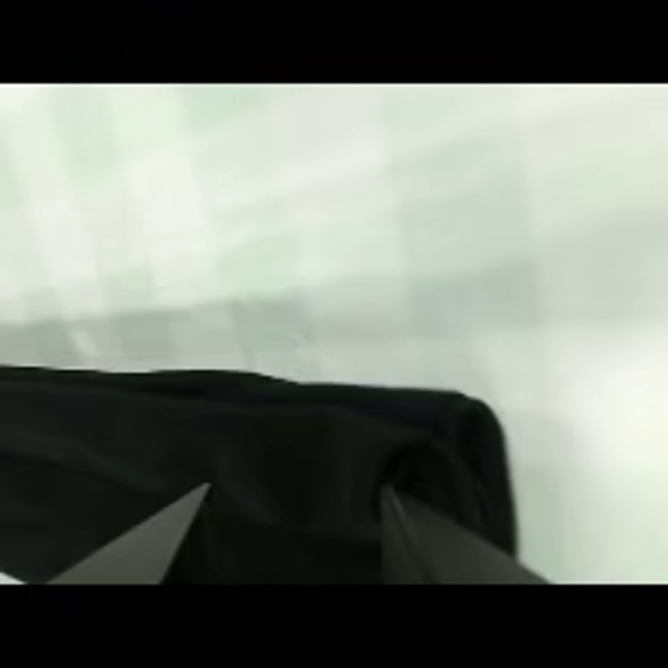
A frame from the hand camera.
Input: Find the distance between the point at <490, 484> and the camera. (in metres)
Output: 0.210
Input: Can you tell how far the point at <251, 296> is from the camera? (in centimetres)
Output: 25.6
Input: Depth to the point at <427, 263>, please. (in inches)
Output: 8.0
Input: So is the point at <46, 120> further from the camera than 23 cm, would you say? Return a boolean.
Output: true
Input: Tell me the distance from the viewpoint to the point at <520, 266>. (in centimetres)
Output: 18.5
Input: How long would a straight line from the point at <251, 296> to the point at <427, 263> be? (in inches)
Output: 3.0
